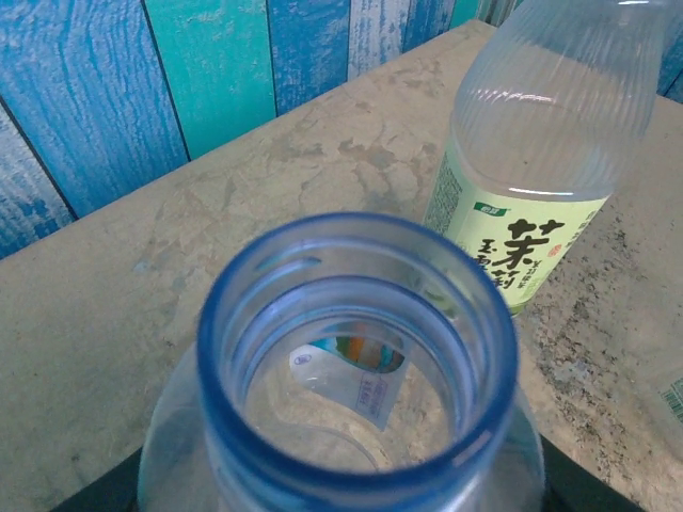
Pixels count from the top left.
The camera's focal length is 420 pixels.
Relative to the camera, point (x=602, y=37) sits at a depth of 114 millimetres.
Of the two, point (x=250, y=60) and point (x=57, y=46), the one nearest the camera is point (x=57, y=46).
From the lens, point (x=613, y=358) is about 241 millimetres away.
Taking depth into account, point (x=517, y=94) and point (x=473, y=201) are 40 millimetres apart.
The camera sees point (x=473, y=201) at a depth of 156 millimetres.
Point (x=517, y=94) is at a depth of 131 millimetres.
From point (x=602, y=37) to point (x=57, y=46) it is 268 millimetres.
